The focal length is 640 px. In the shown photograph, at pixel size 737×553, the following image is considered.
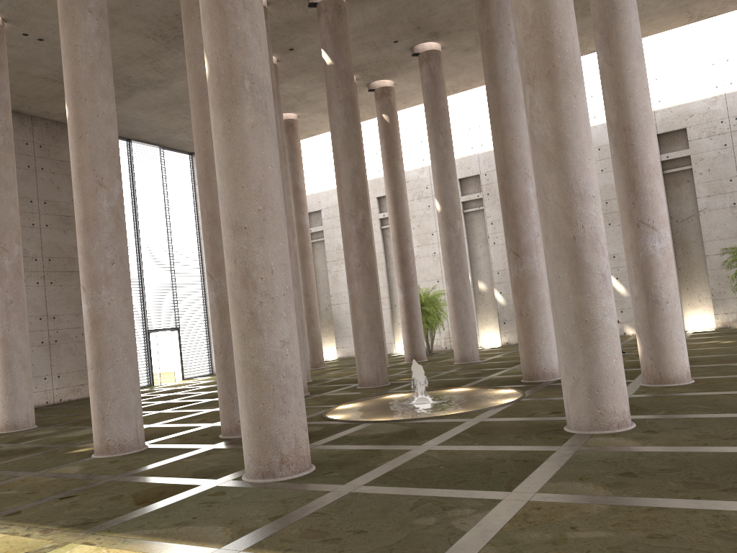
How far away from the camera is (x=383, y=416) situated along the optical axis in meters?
11.3

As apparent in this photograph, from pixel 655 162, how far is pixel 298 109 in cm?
1726

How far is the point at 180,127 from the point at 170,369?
16049 millimetres

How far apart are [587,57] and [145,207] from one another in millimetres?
19203

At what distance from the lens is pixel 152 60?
19.9 meters

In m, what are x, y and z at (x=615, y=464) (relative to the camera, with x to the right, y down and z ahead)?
(2.49, 1.89, 6.45)

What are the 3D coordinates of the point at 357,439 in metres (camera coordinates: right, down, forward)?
(-0.16, 2.39, 9.36)

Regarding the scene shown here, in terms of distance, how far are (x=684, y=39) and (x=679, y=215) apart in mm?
6449

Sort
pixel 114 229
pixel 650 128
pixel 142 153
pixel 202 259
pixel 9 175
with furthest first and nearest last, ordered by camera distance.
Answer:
1. pixel 202 259
2. pixel 142 153
3. pixel 9 175
4. pixel 650 128
5. pixel 114 229

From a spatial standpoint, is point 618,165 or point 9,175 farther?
point 9,175

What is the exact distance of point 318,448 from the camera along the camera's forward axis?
8980 millimetres

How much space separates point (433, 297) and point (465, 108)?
8.38 m

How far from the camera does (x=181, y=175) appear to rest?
29.7 metres

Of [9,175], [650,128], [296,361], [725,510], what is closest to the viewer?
[725,510]

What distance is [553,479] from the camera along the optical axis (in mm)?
6154

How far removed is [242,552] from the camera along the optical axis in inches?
200

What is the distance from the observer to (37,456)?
11.1 m

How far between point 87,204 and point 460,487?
778cm

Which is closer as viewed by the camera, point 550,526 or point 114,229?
point 550,526

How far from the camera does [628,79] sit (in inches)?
451

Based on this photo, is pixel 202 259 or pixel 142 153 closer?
pixel 142 153

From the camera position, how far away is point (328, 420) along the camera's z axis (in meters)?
11.5

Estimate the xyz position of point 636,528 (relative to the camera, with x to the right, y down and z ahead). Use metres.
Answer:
(1.95, 1.83, 4.65)
